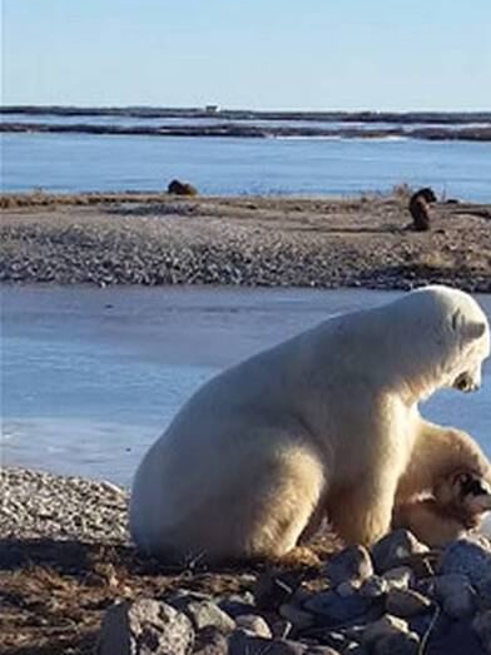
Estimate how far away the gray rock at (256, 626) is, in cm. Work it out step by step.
Edges: (235, 621), (271, 630)
Real size ~ 12.0 cm
Apparent size = sqrt((271 - 235)**2 + (630 - 621)**2) = 37 px
Focal length ~ 1880 px
Depth = focal length * real size / apparent size = 1880 * 12.0 / 37 = 609.7 cm
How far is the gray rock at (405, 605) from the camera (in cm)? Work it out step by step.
Edges: (384, 602), (432, 606)
Real size ~ 15.9 cm
Apparent size = sqrt((432 - 384)**2 + (606 - 602)**2) = 48 px
Depth = focal length * real size / apparent size = 1880 * 15.9 / 48 = 622.8 cm
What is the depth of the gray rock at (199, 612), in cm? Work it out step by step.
Edges: (183, 594), (224, 634)
Real size ~ 18.5 cm
Apparent size = sqrt((224 - 183)**2 + (634 - 594)**2) = 57 px
Depth = focal length * real size / apparent size = 1880 * 18.5 / 57 = 610.2 cm
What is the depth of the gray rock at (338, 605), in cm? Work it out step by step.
Edges: (303, 607), (372, 607)
Real size ~ 23.5 cm
Apparent size = 372 - 303 = 69 px
Depth = focal length * real size / apparent size = 1880 * 23.5 / 69 = 640.3 cm
